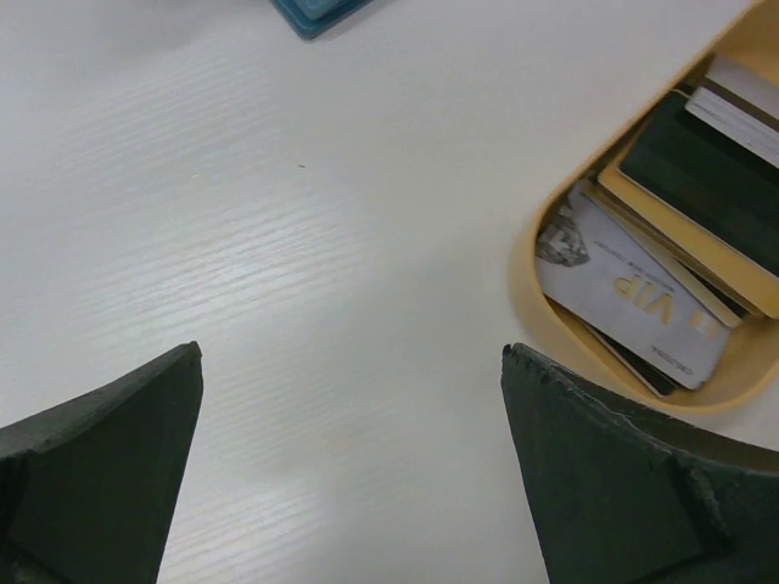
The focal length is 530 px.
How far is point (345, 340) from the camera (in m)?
0.236
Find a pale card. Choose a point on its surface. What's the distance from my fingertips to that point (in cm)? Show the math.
Where the fingertips would meet: at (349, 353), depth ≈ 15.0 cm
Pale card: at (603, 279), depth ≈ 22.2 cm
Forward = object depth − fingertip depth = 22.2 − 15.0 = 7.2 cm
Right of the fingertips ≈ 10.7 cm
Down from the fingertips ≈ -2.3 cm
Total distance = √(forward² + right² + down²) = √(7.2² + 10.7² + (-2.3)²) = 13.1 cm
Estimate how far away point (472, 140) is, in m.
0.253
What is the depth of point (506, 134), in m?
0.253
